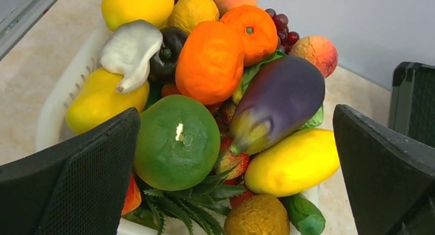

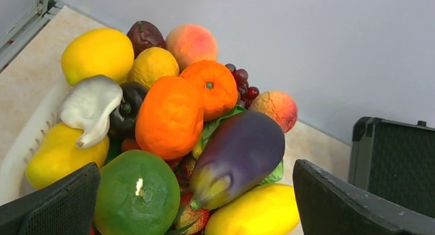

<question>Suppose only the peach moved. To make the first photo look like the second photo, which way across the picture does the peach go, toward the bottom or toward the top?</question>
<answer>Toward the bottom</answer>
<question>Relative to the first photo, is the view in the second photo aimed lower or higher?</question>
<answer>Higher</answer>
